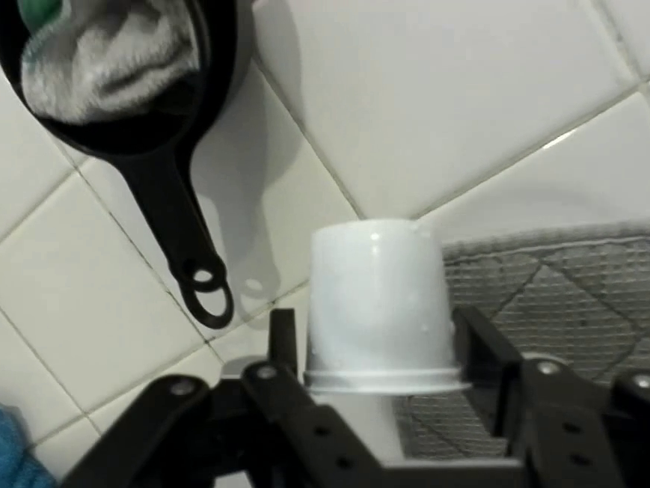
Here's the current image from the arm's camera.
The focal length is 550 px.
Input: will need to grip the coffee pod, how wide is it
Output: 4.1 cm
Input: What's the camera's distance to the grey mat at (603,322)?
Output: 21.9 cm
Input: Determine the distance from the coffee pod at (384,307) to the black pot at (146,142).
Output: 10.4 cm
Input: In terms of depth, which comes first from the camera: the coffee pod or the black pot?
Output: the coffee pod
